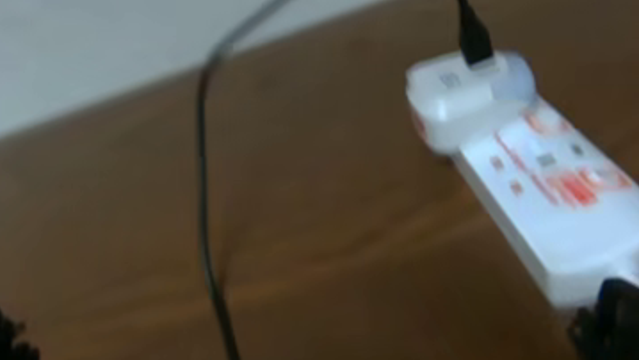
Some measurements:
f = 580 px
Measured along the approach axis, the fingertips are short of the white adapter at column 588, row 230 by 6 inches.
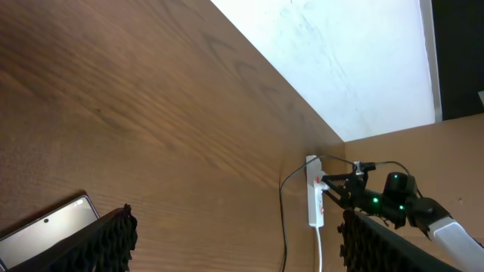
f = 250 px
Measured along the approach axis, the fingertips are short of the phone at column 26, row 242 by 3 inches.
